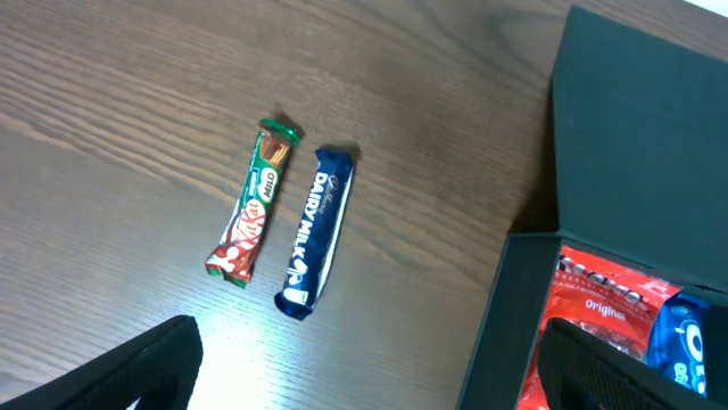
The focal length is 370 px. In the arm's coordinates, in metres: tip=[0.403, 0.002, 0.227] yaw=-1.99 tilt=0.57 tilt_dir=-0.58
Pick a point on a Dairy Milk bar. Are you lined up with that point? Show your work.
Dairy Milk bar: at (315, 246)
Where the gripper would land: (337, 269)
Offset right in the picture ≈ -0.019 m
Offset up in the picture ≈ 0.021 m
Picture right, in the arm's axes = (cos(yaw), sin(yaw)) = (cos(-1.99), sin(-1.99)) = (-0.407, -0.913)
Picture up, in the arm's axes = (-sin(yaw), cos(yaw)) = (0.913, -0.407)
Move = offset right × picture right + offset up × picture up = -0.019 × (-0.407, -0.913) + 0.021 × (0.913, -0.407) = (0.027, 0.009) m
New position = tip + move = (0.403, 0.002) + (0.027, 0.009) = (0.430, 0.011) m
Length of the move = √(0.027² + 0.009²) = 0.028 m
Lined up (within 0.02 m)? 0.028 ≥ 0.02, so no
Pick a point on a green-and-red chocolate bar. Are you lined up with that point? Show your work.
Green-and-red chocolate bar: at (256, 204)
Where the gripper would land: (337, 269)
Offset right in the picture ≈ -0.068 m
Offset up in the picture ≈ 0.054 m
Picture right, in the arm's axes = (cos(yaw), sin(yaw)) = (cos(-1.99), sin(-1.99)) = (-0.407, -0.913)
Picture up, in the arm's axes = (-sin(yaw), cos(yaw)) = (0.913, -0.407)
Move = offset right × picture right + offset up × picture up = -0.068 × (-0.407, -0.913) + 0.054 × (0.913, -0.407) = (0.077, 0.040) m
New position = tip + move = (0.403, 0.002) + (0.077, 0.040) = (0.480, 0.042) m
Length of the move = √(0.077² + 0.040²) = 0.087 m
Lined up (within 0.02 m)? 0.087 ≥ 0.02, so no
